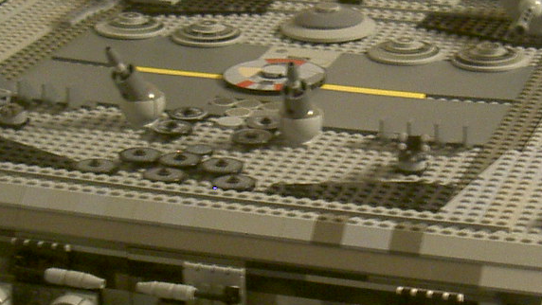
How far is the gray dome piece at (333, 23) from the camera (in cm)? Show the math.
Edge pixels: (278, 28), (375, 28)
Physical size ≈ 6.5 cm
Size in the image = 375 − 278 = 97 px
Focal length ≈ 1710 px
Depth = focal length × physical size / size in the image = 1710 × 6.5 / 97 = 114.6 cm
